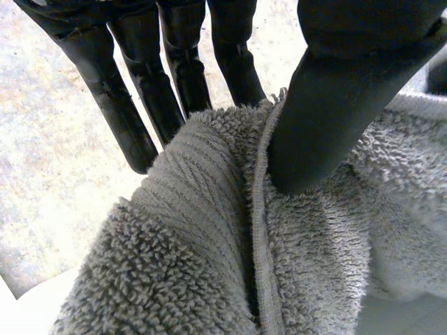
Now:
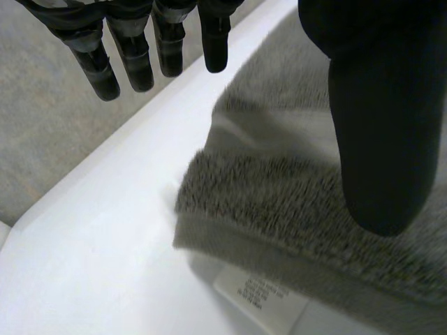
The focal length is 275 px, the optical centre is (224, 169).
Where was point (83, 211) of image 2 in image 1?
out of view
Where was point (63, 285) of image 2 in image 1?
out of view
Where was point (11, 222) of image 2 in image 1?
[18, 293]
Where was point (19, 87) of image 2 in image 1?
[84, 176]
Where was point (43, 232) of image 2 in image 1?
out of view
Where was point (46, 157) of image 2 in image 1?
[78, 240]
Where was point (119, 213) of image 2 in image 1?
out of view
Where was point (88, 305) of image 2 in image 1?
out of view
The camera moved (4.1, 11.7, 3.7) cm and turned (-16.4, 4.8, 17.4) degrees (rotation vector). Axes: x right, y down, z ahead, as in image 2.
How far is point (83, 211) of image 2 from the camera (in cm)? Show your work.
Same point in image 1: out of view, so can't triangulate
Estimated depth ≈ 36.5 cm
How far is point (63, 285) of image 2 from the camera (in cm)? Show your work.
Same point in image 1: out of view, so can't triangulate
Estimated depth ≈ 25.3 cm
